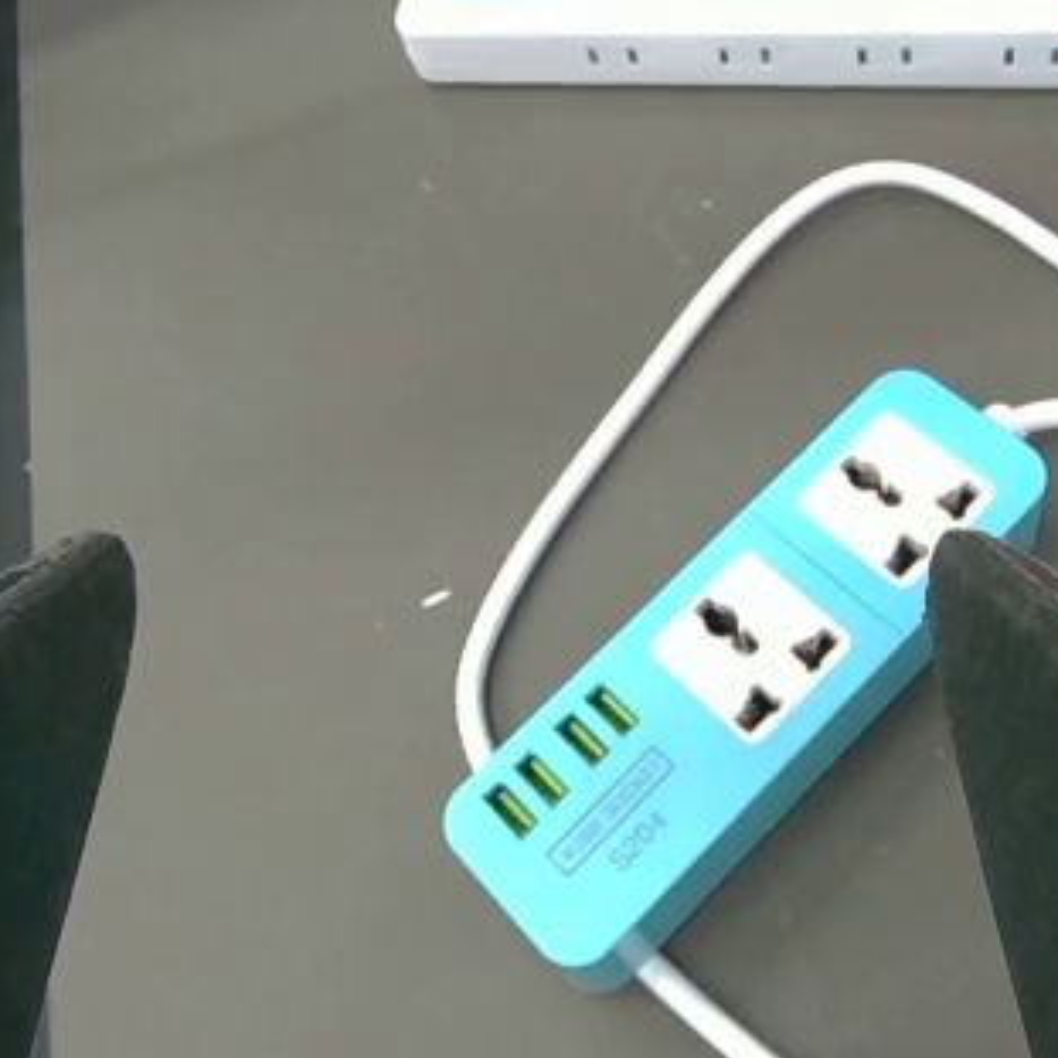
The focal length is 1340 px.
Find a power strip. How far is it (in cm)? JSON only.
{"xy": [665, 760], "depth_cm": 29.1}
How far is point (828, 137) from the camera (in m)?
0.406
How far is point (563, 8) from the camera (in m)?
0.418
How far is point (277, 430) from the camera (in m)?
0.401
